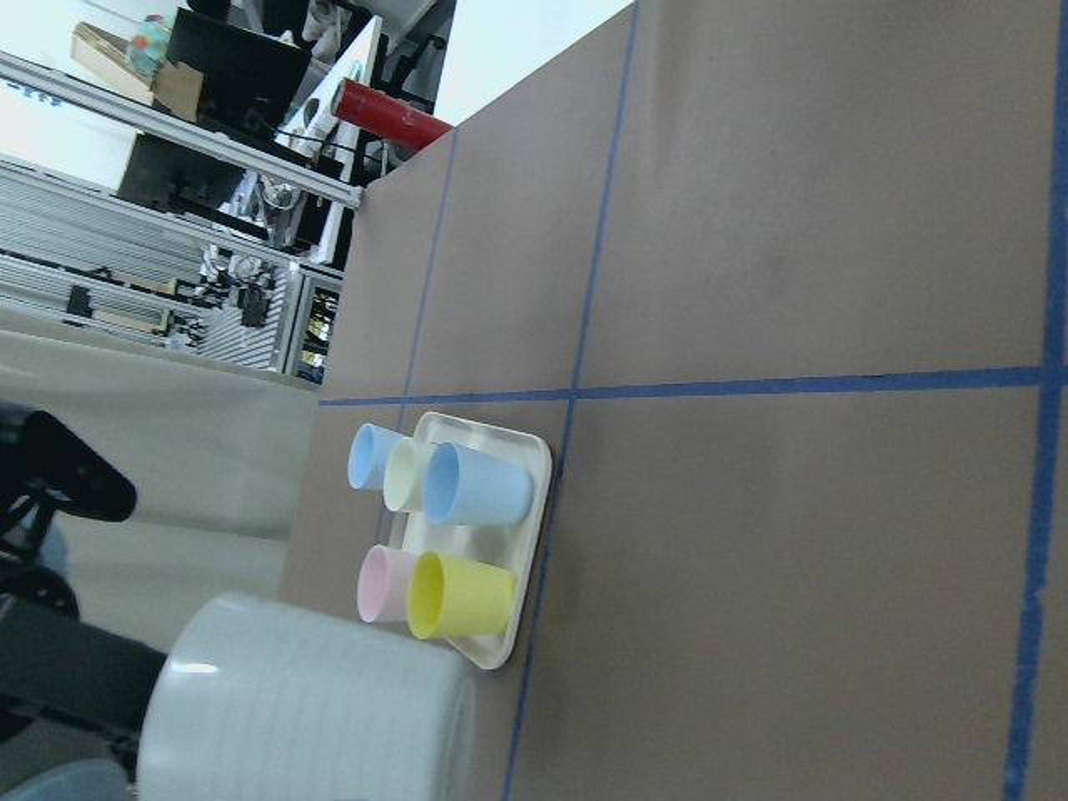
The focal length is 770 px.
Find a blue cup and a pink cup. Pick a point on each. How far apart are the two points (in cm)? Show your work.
Blue cup: pixel (473, 488), depth ~ 67.3 cm
Pink cup: pixel (387, 568), depth ~ 75.1 cm
Offset across the image ~ 12.4 cm
Depth offset = 75.1 - 67.3 = 7.8 cm
Straight-line distance = sqrt(offset across the image**2 + depth offset**2) = sqrt(12.4**2 + 7.8**2) = 14.6 cm
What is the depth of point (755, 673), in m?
0.47
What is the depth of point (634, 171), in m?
0.70
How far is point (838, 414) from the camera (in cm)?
46.1
